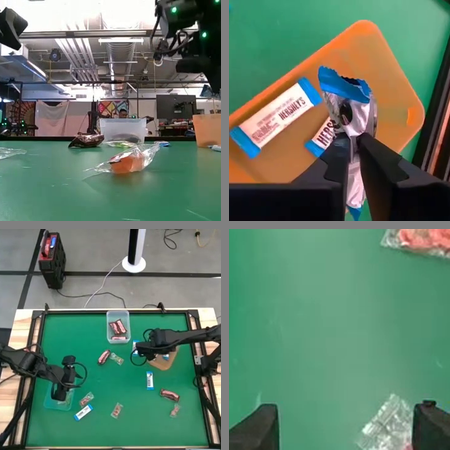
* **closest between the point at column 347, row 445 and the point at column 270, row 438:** The point at column 270, row 438
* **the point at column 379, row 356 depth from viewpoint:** 28 cm
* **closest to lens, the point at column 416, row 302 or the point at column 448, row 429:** The point at column 448, row 429
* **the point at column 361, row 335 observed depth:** 29 cm
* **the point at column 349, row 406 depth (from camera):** 27 cm
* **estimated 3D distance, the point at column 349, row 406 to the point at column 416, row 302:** 9 cm
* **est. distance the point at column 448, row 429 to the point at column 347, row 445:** 18 cm
